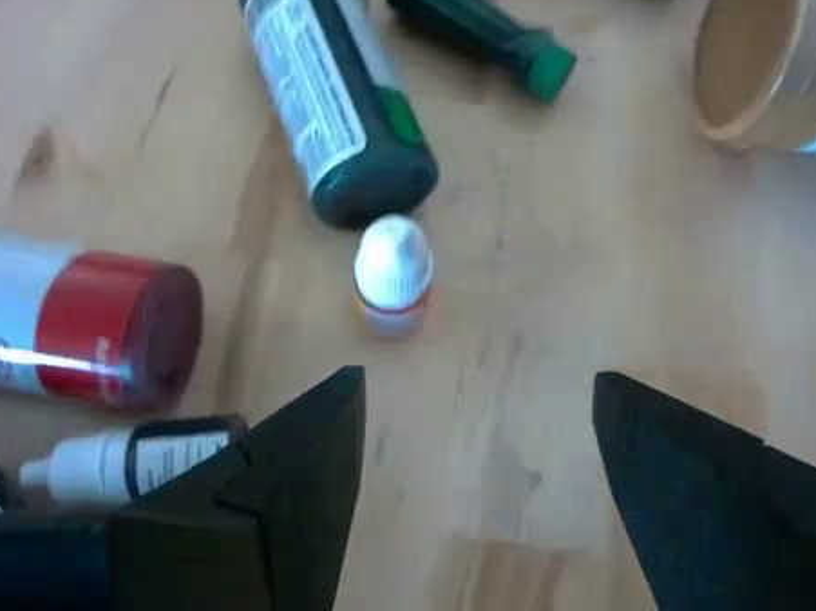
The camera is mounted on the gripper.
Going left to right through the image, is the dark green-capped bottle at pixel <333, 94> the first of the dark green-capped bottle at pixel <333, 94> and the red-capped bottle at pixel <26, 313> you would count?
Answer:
No.
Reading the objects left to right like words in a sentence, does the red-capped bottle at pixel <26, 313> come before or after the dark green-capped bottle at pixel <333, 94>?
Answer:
Before.
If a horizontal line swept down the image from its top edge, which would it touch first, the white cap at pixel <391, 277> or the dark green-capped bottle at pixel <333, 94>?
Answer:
The dark green-capped bottle.
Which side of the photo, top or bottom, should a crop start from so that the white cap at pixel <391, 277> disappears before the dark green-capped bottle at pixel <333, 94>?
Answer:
Bottom.
